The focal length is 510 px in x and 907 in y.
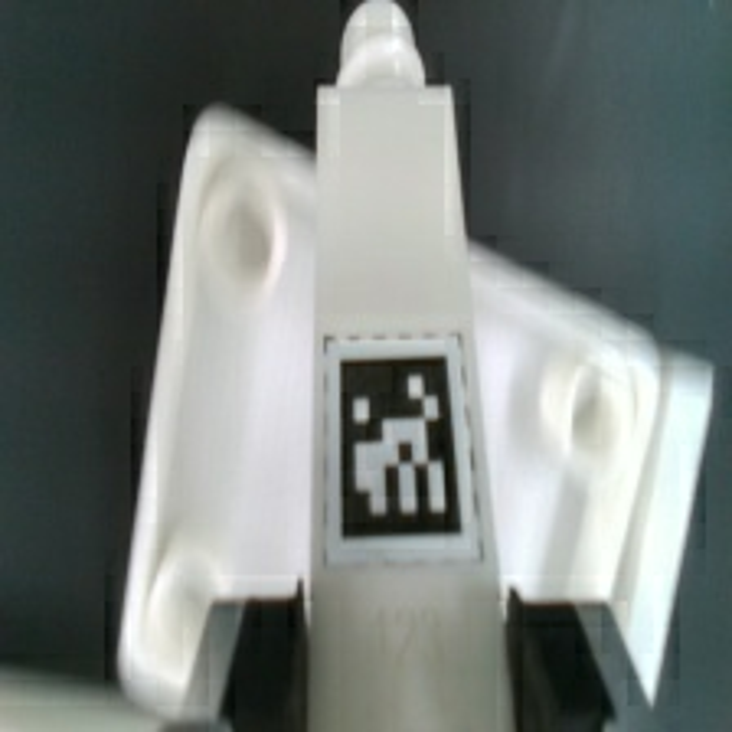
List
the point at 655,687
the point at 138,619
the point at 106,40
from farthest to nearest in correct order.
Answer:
the point at 655,687 > the point at 138,619 > the point at 106,40

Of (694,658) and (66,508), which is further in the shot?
(694,658)

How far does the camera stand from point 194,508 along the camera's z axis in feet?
0.834

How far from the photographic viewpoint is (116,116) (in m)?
0.230

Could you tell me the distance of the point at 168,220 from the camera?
0.238 meters

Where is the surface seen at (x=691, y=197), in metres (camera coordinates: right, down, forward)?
(0.161, -0.046, 0.260)

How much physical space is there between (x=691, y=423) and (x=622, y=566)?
5.9 centimetres

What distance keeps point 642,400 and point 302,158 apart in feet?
0.585

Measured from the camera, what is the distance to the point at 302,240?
0.243m

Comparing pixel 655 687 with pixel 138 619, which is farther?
pixel 655 687

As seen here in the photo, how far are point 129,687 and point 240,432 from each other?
9.0 cm

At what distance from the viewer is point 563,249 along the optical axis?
25.7 cm

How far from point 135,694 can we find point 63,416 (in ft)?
0.272

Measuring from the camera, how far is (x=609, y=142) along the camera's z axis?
0.830 ft

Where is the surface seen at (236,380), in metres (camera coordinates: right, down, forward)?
(-0.065, 0.006, 0.249)

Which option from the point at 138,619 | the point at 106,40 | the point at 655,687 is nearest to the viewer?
the point at 106,40

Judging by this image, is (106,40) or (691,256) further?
(691,256)

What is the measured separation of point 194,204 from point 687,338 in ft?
0.817

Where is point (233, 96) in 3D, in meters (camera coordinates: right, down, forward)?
(-0.062, -0.067, 0.234)

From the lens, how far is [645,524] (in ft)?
0.815

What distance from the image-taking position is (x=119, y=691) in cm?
25.4

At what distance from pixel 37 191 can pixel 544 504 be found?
0.258m

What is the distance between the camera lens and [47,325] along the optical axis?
0.782 ft
